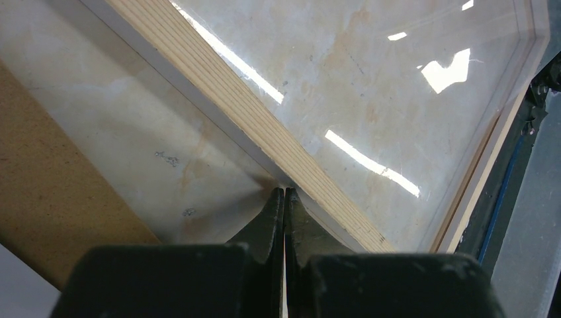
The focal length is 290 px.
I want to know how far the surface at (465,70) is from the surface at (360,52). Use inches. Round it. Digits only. 6
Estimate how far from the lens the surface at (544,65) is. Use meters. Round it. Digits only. 0.36
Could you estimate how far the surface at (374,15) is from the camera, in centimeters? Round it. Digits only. 18
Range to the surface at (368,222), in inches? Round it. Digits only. 7
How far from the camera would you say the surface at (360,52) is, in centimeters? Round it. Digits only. 18
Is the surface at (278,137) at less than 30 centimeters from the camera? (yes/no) Yes
